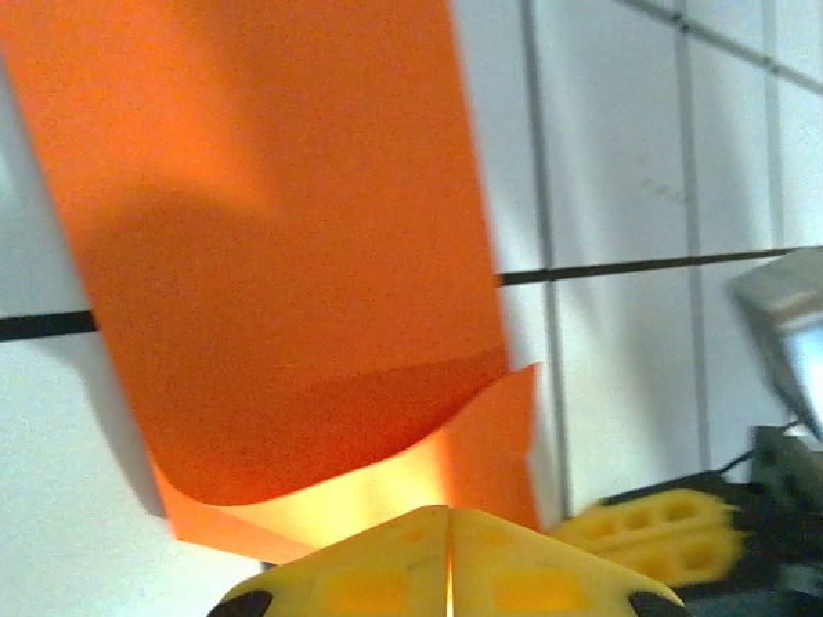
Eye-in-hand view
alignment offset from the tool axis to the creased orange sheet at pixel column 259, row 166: 3.9 centimetres to the left / 5.3 centimetres up
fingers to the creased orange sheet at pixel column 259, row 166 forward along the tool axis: 4.9 centimetres
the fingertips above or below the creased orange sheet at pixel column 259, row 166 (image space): below
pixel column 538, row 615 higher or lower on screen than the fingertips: lower
